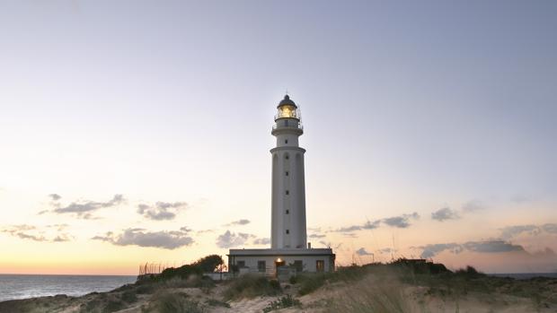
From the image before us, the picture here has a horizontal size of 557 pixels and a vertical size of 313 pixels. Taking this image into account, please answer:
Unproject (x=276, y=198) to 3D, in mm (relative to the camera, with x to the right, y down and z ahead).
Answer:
(-207, 3896, 42188)

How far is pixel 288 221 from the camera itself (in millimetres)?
41094

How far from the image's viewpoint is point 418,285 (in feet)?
40.3

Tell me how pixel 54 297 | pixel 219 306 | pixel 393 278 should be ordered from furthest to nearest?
pixel 54 297, pixel 219 306, pixel 393 278

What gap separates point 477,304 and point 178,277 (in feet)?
82.4

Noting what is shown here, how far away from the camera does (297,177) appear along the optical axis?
139 ft

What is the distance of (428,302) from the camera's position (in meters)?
10.2

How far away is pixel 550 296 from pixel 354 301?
7.34m

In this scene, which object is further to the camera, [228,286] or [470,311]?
[228,286]

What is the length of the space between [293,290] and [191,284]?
900cm

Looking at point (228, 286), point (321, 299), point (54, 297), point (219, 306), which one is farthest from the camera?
point (54, 297)

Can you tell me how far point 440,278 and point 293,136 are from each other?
29.7m

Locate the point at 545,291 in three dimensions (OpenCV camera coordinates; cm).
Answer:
(719, 365, 1230)

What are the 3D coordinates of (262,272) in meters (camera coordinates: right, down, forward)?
(-1.29, 9.53, 37.59)

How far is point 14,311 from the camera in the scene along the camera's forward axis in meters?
29.3

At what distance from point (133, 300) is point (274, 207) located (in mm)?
21224

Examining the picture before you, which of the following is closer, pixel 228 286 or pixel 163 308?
pixel 163 308

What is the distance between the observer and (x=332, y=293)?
40.0ft

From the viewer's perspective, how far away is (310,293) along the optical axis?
1558 centimetres

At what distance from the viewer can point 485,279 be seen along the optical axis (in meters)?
16.0

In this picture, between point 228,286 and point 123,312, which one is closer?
point 123,312

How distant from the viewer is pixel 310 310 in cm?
1094

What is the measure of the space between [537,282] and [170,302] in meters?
12.4
